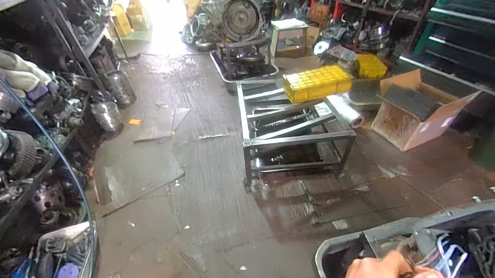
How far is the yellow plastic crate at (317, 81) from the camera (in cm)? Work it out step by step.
Edge pixels: (284, 91), (352, 76)
Real size ≈ 40.9 cm
Size in pixels = √((352 − 284)² + (91 − 76)²) = 70 px
Focal length ≈ 210 px
Depth = focal length × real size ÷ size in pixels = 210 × 40.9 ÷ 70 = 122.7 cm
